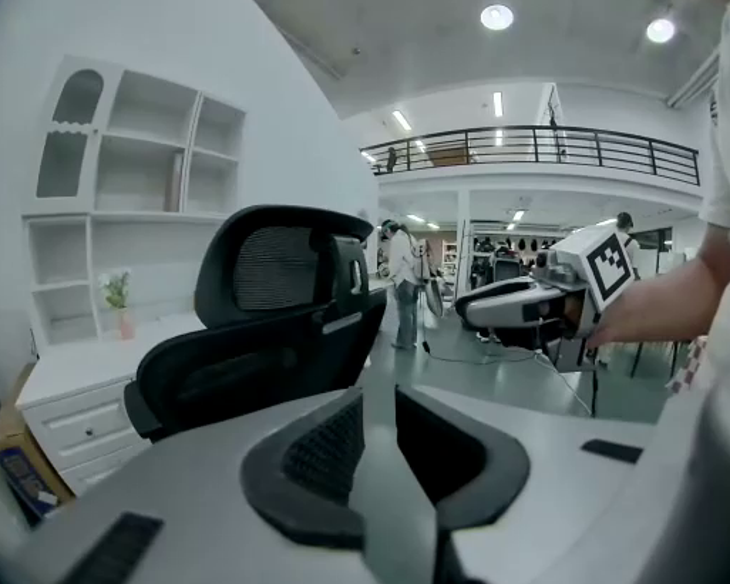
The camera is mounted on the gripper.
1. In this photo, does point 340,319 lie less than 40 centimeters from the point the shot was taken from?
yes
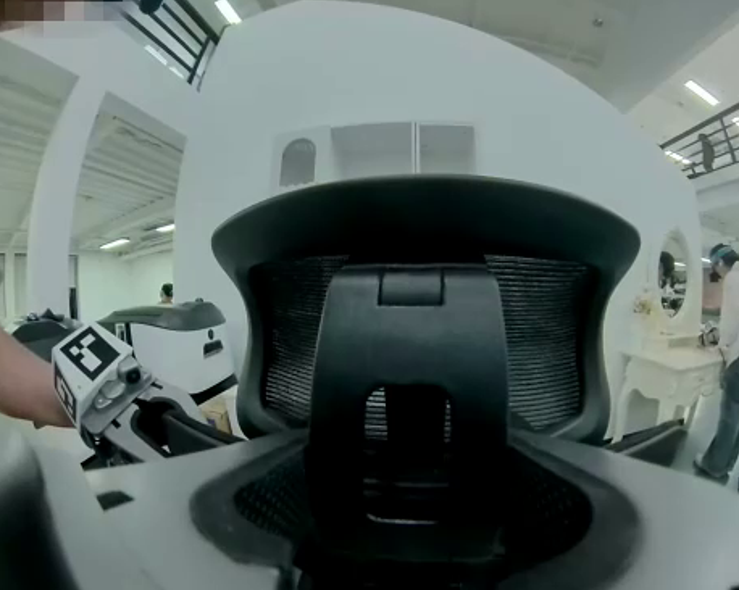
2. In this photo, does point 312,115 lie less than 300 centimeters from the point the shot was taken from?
yes
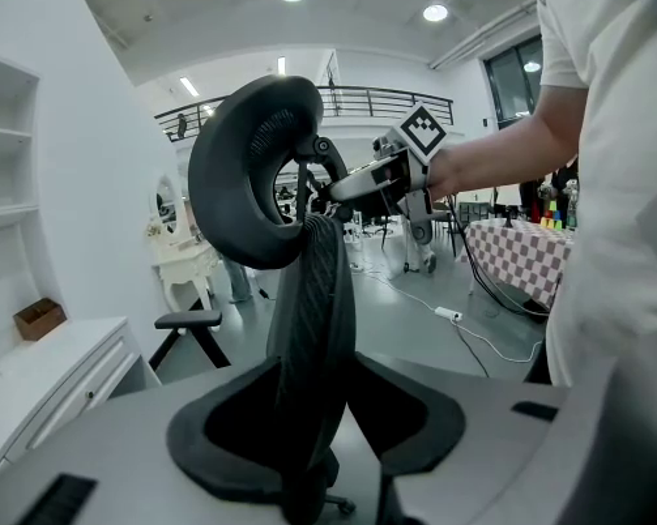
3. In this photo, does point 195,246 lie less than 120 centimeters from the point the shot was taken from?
no
